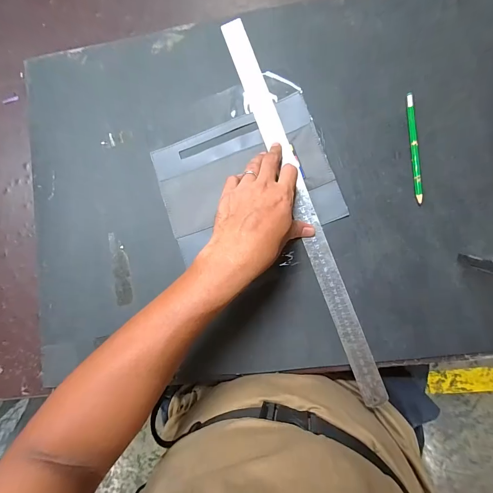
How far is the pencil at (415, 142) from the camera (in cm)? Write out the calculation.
Opposite edges: (409, 92), (419, 205)
True size across the line of sight ≈ 13.9 cm
Size in pixels = √((419 - 409)² + (205 - 92)²) = 113 px
Focal length ≈ 290 px
Depth = focal length × true size / size in pixels = 290 × 13.9 / 113 = 35.7 cm
